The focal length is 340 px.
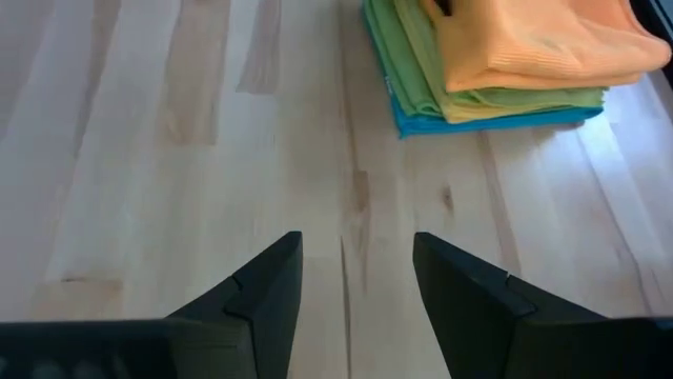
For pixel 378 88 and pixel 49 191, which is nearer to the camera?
pixel 49 191

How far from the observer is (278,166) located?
0.247 meters

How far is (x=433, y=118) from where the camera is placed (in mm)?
266

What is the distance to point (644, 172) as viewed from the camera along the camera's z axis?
30.5 cm

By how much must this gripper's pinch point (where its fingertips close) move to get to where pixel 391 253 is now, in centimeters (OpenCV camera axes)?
(2.8, 2.6, 12.7)

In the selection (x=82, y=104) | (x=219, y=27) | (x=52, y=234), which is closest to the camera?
(x=52, y=234)

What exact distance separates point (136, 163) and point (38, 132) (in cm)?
6.8

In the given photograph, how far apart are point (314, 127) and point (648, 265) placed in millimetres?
283

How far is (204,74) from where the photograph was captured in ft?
0.879

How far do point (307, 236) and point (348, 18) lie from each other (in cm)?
21.2

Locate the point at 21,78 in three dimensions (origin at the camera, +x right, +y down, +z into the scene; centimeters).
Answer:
(-22.3, -7.8, 24.1)

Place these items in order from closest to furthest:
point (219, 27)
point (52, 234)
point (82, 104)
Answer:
1. point (52, 234)
2. point (82, 104)
3. point (219, 27)

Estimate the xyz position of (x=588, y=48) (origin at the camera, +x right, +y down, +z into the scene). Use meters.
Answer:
(0.188, -0.103, 0.251)

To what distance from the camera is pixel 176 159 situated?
23.6cm

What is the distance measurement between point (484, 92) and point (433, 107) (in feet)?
0.128

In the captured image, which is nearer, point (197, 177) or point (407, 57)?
point (197, 177)

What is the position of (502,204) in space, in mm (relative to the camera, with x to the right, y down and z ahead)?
(130, 13, 266)

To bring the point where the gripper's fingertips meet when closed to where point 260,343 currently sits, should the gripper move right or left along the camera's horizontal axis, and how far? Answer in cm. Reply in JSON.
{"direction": "left", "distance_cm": 2.5}

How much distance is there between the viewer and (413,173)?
264mm

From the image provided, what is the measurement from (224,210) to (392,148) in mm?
134

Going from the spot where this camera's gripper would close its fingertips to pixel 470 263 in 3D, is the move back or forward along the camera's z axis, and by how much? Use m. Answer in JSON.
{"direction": "back", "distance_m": 0.026}

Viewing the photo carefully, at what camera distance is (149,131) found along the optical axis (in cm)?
24.1

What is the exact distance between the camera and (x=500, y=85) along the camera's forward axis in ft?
0.780

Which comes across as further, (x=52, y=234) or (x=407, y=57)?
(x=407, y=57)

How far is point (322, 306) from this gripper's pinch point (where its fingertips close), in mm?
121

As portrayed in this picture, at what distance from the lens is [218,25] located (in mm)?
289

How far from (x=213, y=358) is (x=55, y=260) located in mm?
217
